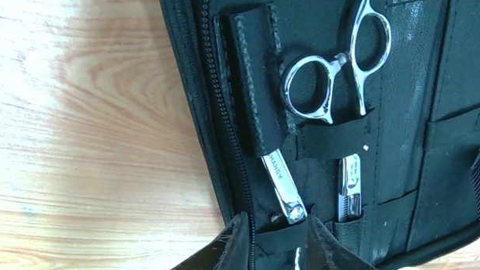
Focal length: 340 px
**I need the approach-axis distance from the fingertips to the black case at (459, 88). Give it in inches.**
3.0 in.

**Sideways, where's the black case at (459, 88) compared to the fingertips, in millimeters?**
100 mm to the right.

